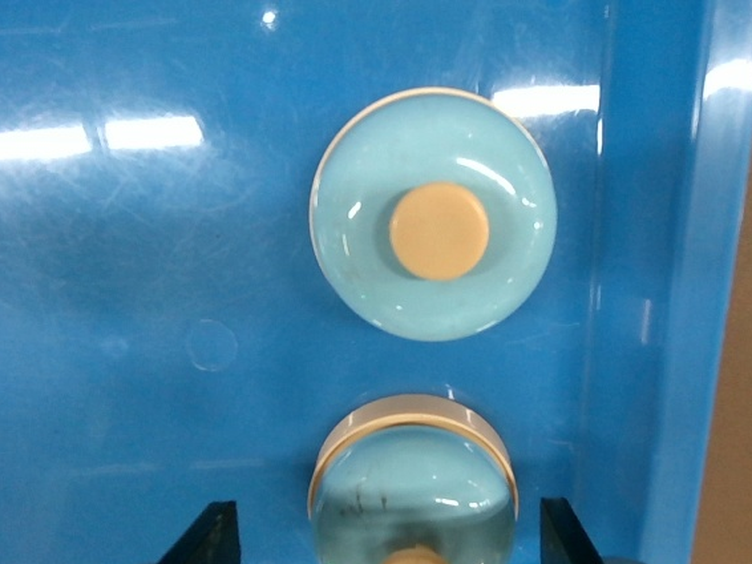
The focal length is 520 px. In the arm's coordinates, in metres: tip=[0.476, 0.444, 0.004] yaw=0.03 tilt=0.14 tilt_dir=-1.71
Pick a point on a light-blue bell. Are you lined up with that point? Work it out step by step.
Light-blue bell: at (415, 526)
Going straight down, the gripper lands at: (389, 508)
Error right in the picture ≈ 0.009 m
Error up in the picture ≈ 0.018 m, after correcting for the viewing angle (in raw pixels, the point is below the landing spot)
Picture right, in the arm's axes = (cos(yaw), sin(yaw)) = (cos(0.03), sin(0.03)) = (1.000, 0.030)
Picture up, in the arm's axes = (-sin(yaw), cos(yaw)) = (-0.030, 1.000)
Move = error right * picture right + error up * picture up = 0.009 * (1.000, 0.030) + 0.018 * (-0.030, 1.000) = (0.008, 0.018) m
Target = tip + move = (0.476, 0.444) + (0.008, 0.018) = (0.484, 0.462) m
Length of the move = sqrt(0.008^2 + 0.018^2) = 0.01970 m
Lined up (within 0.02 m)? 0.01970 < 0.02, so yes
